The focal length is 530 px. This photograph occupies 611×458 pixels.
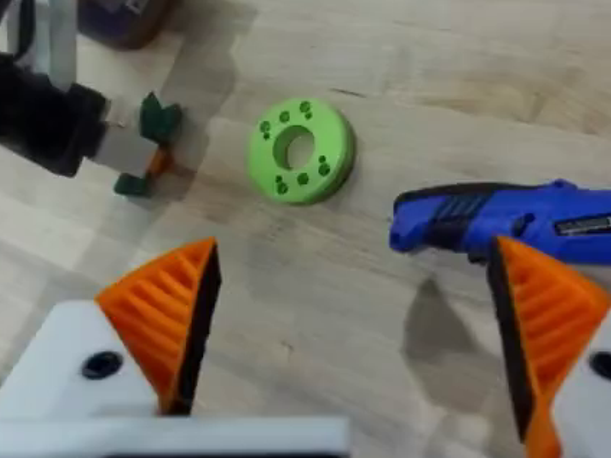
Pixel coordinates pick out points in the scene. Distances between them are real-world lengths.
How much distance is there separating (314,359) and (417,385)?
0.082 metres

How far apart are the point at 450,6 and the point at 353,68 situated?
3.53 inches

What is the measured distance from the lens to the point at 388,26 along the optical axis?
1.403ft

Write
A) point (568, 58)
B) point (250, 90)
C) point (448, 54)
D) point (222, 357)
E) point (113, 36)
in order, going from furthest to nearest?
point (113, 36)
point (250, 90)
point (222, 357)
point (448, 54)
point (568, 58)

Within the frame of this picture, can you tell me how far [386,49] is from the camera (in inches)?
16.72

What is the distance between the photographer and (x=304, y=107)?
43.4cm

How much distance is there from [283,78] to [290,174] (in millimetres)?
101

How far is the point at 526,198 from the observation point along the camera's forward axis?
12.67 inches

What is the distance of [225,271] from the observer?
1.502 feet

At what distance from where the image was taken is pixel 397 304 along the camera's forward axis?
1.269 ft

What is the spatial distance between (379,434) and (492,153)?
8.60 inches

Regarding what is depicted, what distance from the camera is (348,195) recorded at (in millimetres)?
419

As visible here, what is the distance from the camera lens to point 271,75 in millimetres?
471

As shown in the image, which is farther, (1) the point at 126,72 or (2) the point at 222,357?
(1) the point at 126,72

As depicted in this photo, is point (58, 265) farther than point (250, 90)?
Yes

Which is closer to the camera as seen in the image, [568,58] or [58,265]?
[568,58]

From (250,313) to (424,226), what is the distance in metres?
0.170

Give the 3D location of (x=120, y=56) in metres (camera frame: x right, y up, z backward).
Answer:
(-0.191, 0.179, -0.560)

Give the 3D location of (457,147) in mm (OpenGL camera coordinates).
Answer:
(113, 61, -385)

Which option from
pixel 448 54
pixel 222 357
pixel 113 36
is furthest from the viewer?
pixel 113 36

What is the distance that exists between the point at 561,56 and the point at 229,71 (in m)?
0.284

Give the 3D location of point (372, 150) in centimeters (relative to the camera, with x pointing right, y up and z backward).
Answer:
(5.3, 6.3, -41.5)

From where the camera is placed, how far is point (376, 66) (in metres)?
0.426
